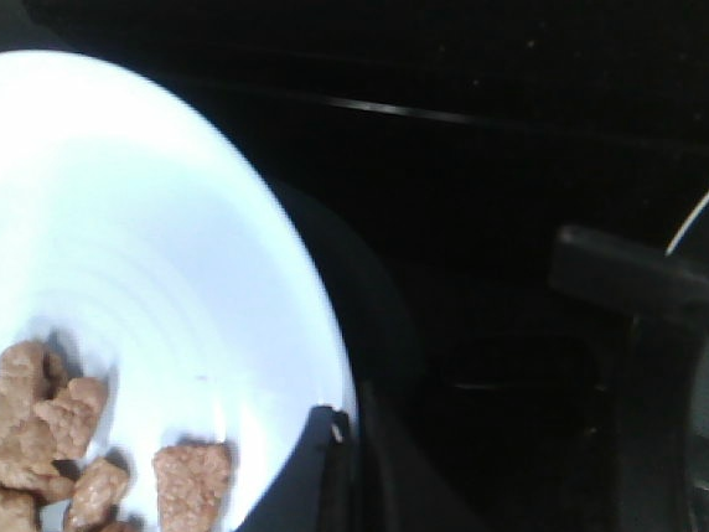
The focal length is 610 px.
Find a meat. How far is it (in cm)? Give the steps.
Pixel: (192, 471)
Endpoints: (159, 499), (222, 496)
Apparent size = √((222 - 159)² + (499 - 496)²) = 63 px
True size ≈ 1.5 cm
Distance = focal length · true size / apparent size = 610 · 1.5 / 63 = 14.5 cm
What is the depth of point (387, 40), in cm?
16.3
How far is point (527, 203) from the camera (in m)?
0.146
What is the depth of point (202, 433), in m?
0.148
